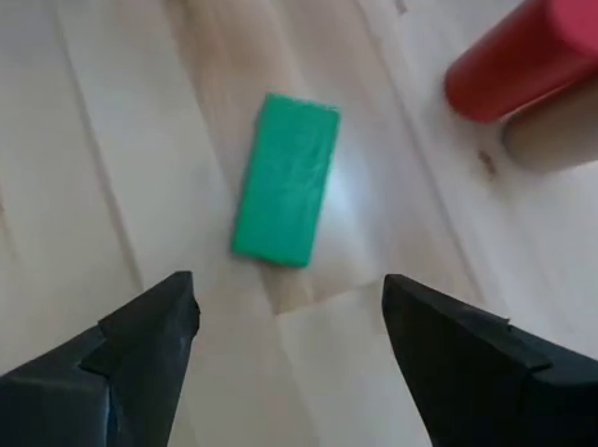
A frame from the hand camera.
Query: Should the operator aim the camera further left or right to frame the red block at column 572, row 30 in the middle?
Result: right
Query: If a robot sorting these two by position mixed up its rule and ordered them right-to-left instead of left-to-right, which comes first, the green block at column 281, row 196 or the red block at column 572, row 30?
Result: the red block
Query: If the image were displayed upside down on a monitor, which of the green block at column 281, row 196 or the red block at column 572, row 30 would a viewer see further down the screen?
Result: the red block
